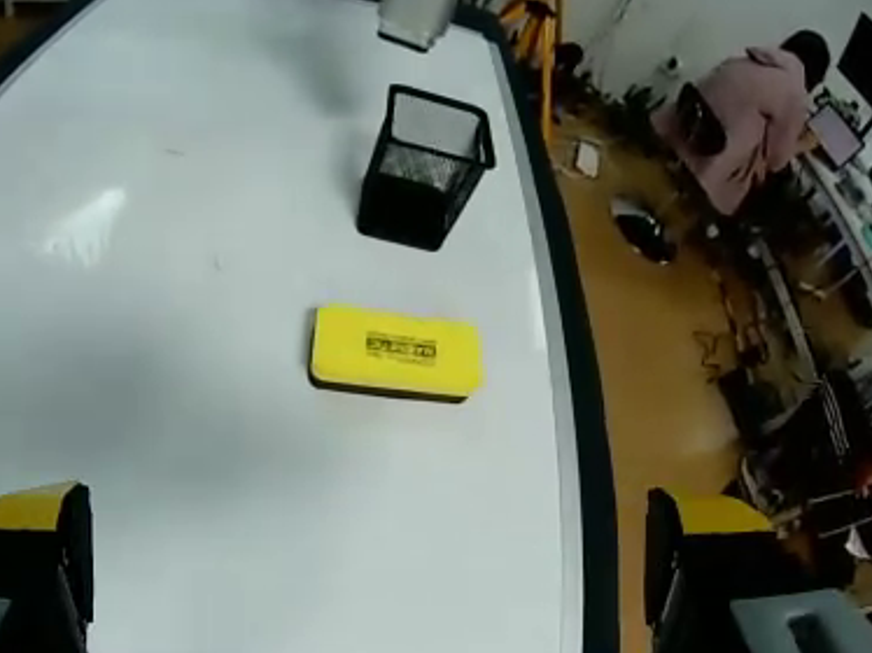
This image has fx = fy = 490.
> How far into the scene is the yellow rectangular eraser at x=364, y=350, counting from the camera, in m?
Roughly 0.298 metres.
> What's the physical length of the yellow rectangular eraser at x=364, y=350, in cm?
Roughly 10.7 centimetres.
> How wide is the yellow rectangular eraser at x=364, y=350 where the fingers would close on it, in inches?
Roughly 2.0 inches.
